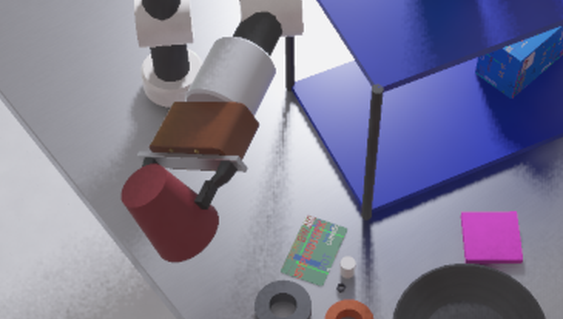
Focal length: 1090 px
Work out how far the card located at (313, 250) is from the camera's viewpoint.
Options: 1.3m | 2.8m
Answer: 1.3m
need distance the card located at (313, 250) to the tile located at (491, 238)
Options: 0.9m | 0.2m | 0.4m
Answer: 0.2m
Which of pixel (104, 255) and the tile located at (491, 238) is at the greater distance from the camera?
Options: pixel (104, 255) | the tile located at (491, 238)
Answer: pixel (104, 255)
Pixel (267, 71) closer than pixel (145, 79)?
Options: Yes | No
Answer: Yes
Could you estimate how far pixel (326, 117) is from the camera?
Options: 1.4m | 2.7m
Answer: 1.4m
Guess how far pixel (105, 162) is from the lens.
Options: 0.7m | 1.4m | 0.2m | 0.4m
Answer: 1.4m
What is the Euclidean distance between pixel (141, 25) and pixel (105, 162)?
Options: 0.7m | 0.4m | 0.2m
Answer: 0.2m
Depth of pixel (508, 133) from the viewer?
Options: 2.1m | 1.4m
Answer: 1.4m
